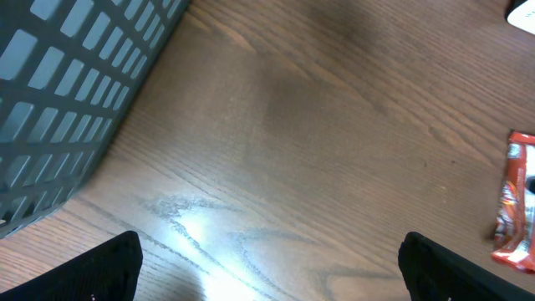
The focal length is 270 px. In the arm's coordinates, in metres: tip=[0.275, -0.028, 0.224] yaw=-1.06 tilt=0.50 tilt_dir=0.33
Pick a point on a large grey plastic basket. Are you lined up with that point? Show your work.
Large grey plastic basket: pixel (80, 45)
Going straight down, the gripper lands at: (248, 185)
Gap right in the image ≈ -0.115 m
Gap up in the image ≈ 0.105 m
Image right, in the arm's axes = (cos(yaw), sin(yaw)) = (cos(-1.06), sin(-1.06)) = (0.489, -0.872)
Image up, in the arm's axes = (-sin(yaw), cos(yaw)) = (0.872, 0.489)
Move = gap right × image right + gap up × image up = -0.115 × (0.489, -0.872) + 0.105 × (0.872, 0.489) = (0.035, 0.152) m
New position = tip + move = (0.275, -0.028) + (0.035, 0.152) = (0.310, 0.124) m
Distance to move = √(0.035² + 0.152²) = 0.156 m
Lined up (within 0.02 m)? 0.156 ≥ 0.02, so no
